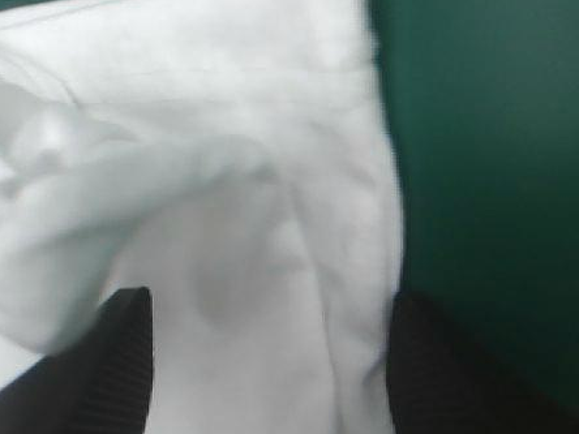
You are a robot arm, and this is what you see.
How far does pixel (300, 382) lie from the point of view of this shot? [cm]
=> roughly 13.1 centimetres
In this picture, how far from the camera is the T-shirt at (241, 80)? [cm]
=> roughly 12.4 centimetres
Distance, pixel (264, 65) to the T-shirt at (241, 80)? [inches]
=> roughly 0.2 inches
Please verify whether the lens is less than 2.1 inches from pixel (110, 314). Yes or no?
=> no
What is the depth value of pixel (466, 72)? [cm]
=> roughly 10.6 centimetres
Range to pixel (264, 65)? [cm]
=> roughly 12.1 centimetres
